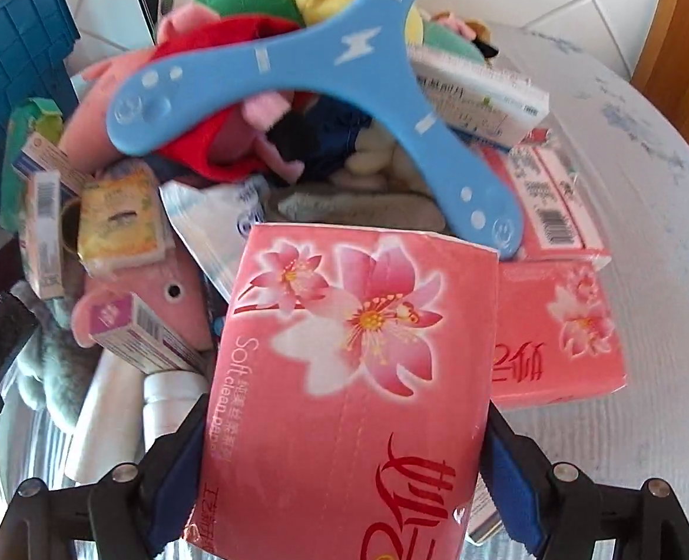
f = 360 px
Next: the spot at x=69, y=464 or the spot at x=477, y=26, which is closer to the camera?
spot at x=69, y=464
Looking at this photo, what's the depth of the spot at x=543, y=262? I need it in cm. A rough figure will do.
20
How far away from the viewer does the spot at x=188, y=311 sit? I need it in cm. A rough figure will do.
21
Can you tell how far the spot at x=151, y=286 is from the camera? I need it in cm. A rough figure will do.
20
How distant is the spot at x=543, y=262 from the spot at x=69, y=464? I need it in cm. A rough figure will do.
34
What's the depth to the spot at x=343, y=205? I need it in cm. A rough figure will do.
20
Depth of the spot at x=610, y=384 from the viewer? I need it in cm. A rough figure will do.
16
